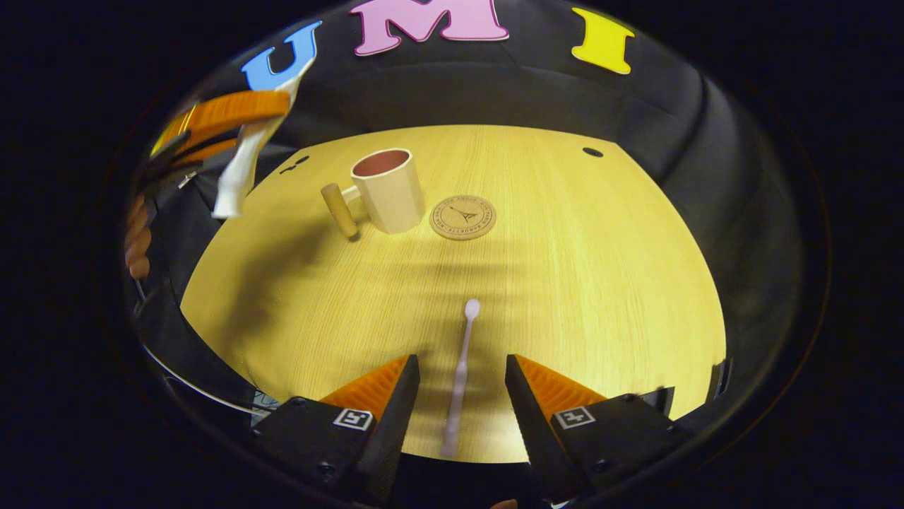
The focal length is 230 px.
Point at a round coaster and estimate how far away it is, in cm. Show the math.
Position in the image: (462, 216)
Edges: (430, 217), (496, 217)
Span in pixels = 496 - 430 = 66 px
Physical span ≈ 9.1 cm
Distance from the camera = focal length · physical span / span in pixels = 230 · 9.1 / 66 = 31.7 cm
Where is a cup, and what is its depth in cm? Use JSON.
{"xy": [384, 174], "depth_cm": 22.0}
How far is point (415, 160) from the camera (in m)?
0.439
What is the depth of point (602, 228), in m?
0.265
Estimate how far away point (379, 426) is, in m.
0.063
